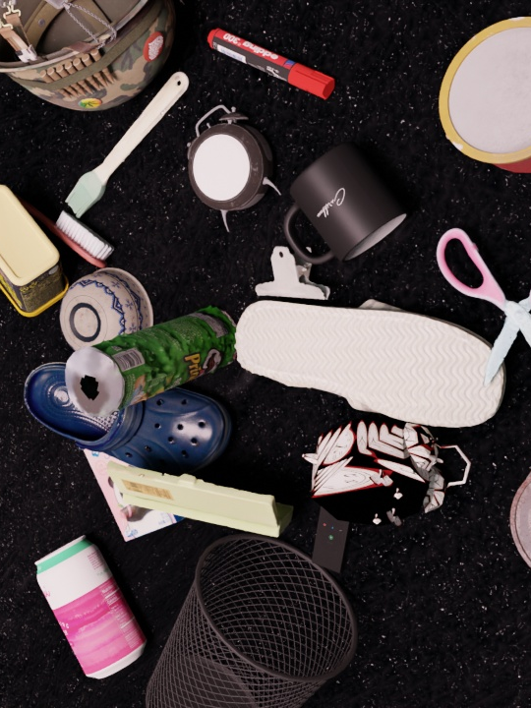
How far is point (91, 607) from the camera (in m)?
1.116
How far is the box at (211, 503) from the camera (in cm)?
98.9
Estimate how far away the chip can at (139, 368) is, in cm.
93.9
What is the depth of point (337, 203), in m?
0.839
